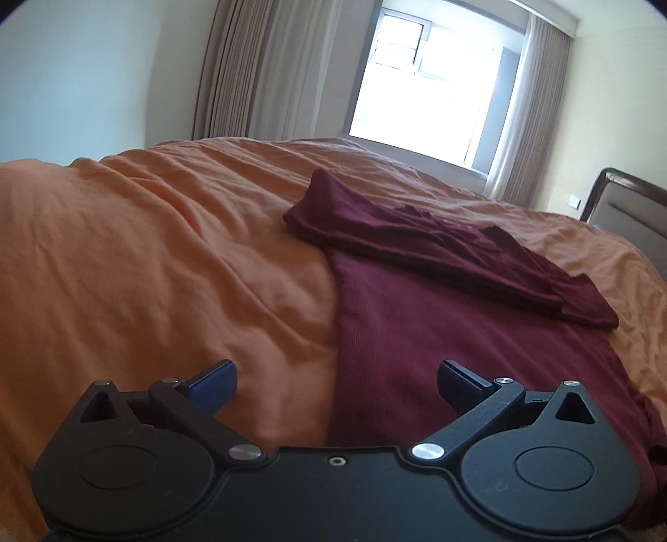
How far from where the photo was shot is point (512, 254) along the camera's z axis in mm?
469

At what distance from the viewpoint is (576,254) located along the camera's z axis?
622 mm

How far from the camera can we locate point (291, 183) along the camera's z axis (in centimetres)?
47.1

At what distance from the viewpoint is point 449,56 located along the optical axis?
2.398 m

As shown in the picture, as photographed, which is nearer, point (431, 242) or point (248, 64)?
point (431, 242)

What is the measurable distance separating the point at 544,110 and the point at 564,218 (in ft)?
6.966

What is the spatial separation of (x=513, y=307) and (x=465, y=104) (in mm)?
3169

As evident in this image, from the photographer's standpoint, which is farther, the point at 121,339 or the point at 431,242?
the point at 431,242

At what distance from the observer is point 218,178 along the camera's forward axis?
1.290 feet

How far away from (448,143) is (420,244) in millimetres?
2959

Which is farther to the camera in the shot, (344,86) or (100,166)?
(344,86)

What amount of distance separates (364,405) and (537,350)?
0.643ft

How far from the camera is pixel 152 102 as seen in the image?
158.6 centimetres

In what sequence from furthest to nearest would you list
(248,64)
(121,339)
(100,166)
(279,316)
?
1. (248,64)
2. (100,166)
3. (279,316)
4. (121,339)

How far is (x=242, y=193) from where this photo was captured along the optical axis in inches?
14.89

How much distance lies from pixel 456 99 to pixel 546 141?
993 mm

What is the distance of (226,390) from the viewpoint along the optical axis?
12.7 cm

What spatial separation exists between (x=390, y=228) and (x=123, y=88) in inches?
76.73

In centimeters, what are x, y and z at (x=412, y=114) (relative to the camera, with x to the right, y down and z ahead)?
(72.0, -166.7, 262.6)

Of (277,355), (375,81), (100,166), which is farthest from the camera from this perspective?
(375,81)

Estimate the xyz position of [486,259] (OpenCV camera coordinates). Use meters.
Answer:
(0.199, -0.036, 0.384)

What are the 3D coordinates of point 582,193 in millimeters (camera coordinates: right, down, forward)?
(1838, -701, 1734)

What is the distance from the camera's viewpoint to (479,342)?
0.219m
